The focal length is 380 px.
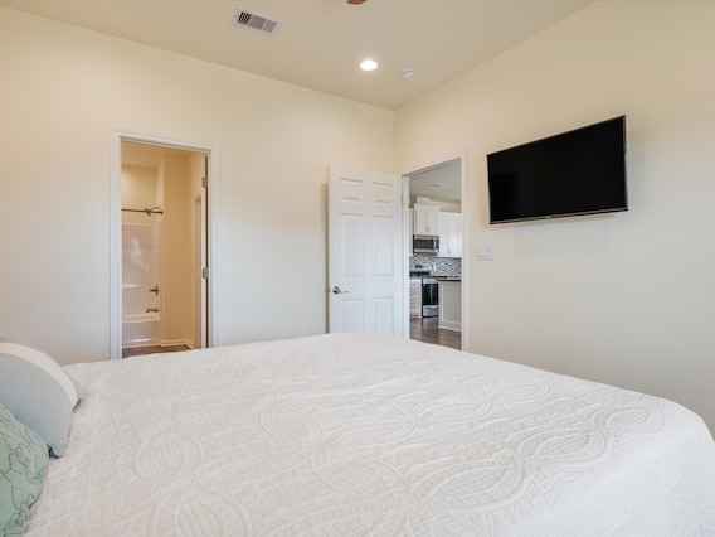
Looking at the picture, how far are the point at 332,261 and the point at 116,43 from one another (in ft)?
7.60

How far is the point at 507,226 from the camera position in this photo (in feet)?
9.66

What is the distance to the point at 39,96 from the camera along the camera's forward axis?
2.49 meters

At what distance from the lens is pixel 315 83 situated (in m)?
3.45

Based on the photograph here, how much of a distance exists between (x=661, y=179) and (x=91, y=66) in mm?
3713

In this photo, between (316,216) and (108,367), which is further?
(316,216)

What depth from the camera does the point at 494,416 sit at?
1.09m

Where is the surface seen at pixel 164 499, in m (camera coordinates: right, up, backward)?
(-0.35, -0.42, -0.69)

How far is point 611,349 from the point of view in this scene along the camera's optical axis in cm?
233

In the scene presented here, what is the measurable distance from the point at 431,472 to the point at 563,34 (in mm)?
2938

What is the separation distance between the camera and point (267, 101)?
11.0 feet

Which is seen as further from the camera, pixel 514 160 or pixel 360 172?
pixel 360 172

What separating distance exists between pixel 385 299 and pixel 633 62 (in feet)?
8.39

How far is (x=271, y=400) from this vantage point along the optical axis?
4.02ft

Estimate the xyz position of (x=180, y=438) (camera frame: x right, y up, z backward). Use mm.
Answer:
(-446, -426, -946)

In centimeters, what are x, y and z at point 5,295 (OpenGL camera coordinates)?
(-225, -17, -239)

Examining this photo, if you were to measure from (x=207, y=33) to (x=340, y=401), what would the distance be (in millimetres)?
2745

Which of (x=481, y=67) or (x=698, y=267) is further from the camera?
(x=481, y=67)

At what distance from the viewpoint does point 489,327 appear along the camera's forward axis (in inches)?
121

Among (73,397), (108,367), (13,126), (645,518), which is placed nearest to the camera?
(645,518)

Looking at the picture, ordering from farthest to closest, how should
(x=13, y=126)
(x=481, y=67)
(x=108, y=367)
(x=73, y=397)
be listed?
(x=481, y=67)
(x=13, y=126)
(x=108, y=367)
(x=73, y=397)

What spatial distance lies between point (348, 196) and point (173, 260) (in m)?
3.18

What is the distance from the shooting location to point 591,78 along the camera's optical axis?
2.42m
